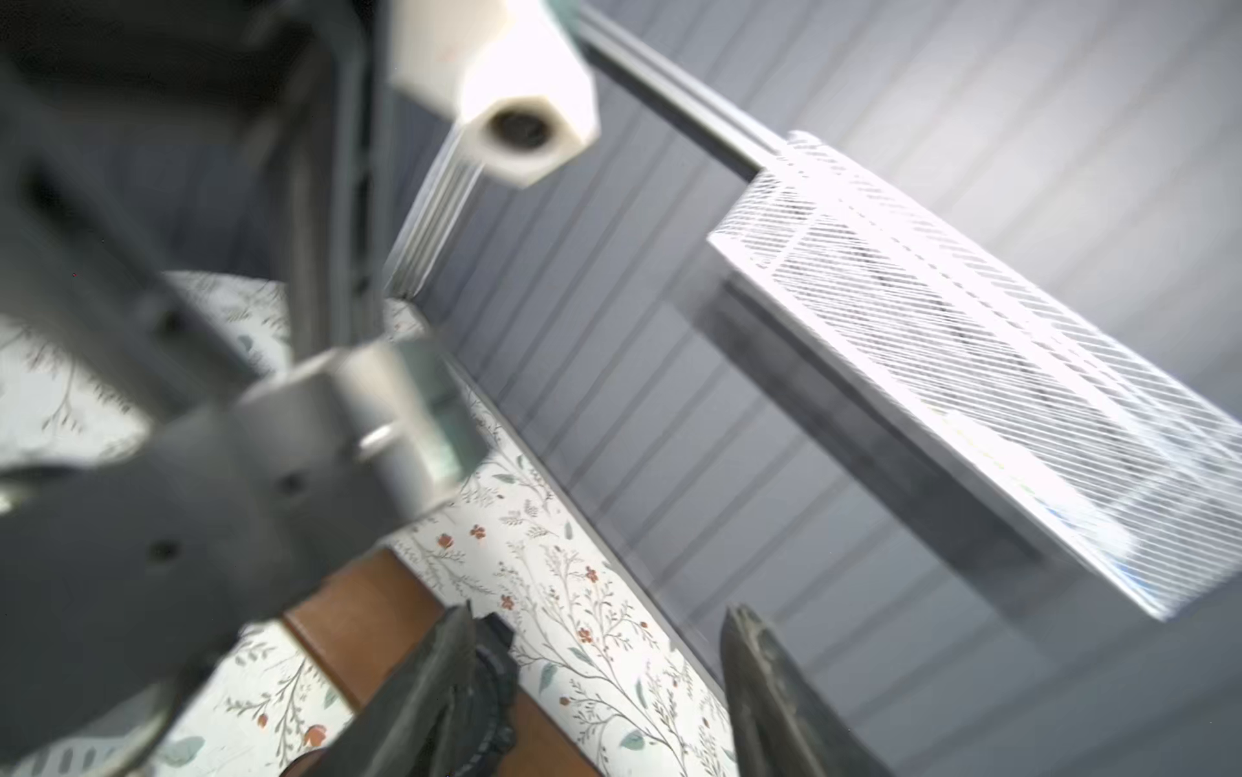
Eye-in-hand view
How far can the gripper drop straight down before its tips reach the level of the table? The tool tip's height over the table is 27.0 centimeters.
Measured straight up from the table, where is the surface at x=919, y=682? The surface at x=919, y=682 is 16.8 centimeters above the table.
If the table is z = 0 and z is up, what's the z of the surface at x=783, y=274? Relative to the table, the height of the surface at x=783, y=274 is 36.7 centimeters.
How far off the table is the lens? The lens's height over the table is 34.0 centimeters.
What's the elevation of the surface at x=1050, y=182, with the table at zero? Measured up from the table, the surface at x=1050, y=182 is at 56.3 centimeters.
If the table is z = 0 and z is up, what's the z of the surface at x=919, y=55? The surface at x=919, y=55 is 59.4 centimeters above the table.
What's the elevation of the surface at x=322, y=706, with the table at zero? The surface at x=322, y=706 is 0.0 centimeters above the table.
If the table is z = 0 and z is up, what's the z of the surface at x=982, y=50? Relative to the table, the height of the surface at x=982, y=50 is 61.9 centimeters.
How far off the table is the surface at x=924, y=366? The surface at x=924, y=366 is 38.2 centimeters above the table.
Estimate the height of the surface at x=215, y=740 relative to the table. Measured up from the table, the surface at x=215, y=740 is at 0.0 centimeters.
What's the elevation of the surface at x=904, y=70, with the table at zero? Relative to the table, the height of the surface at x=904, y=70 is 57.9 centimeters.
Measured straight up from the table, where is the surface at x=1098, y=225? Relative to the table, the height of the surface at x=1098, y=225 is 55.6 centimeters.
